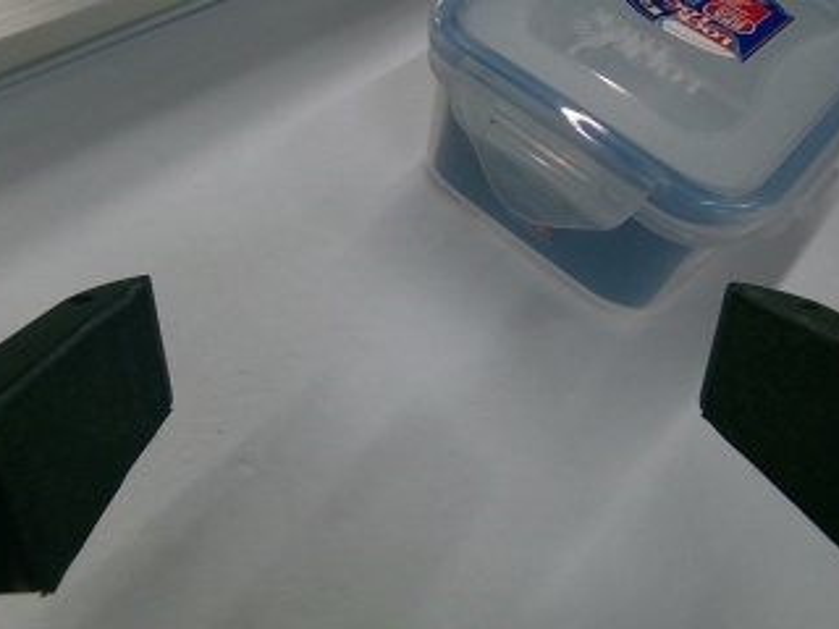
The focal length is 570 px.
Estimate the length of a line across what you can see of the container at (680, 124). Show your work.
Actual size ≈ 9.9 cm
Edge pixels: (431, 154), (837, 154)
Apparent size = 837 − 431 = 406 px
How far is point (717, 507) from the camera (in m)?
0.130
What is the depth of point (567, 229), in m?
0.147
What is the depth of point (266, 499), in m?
0.122
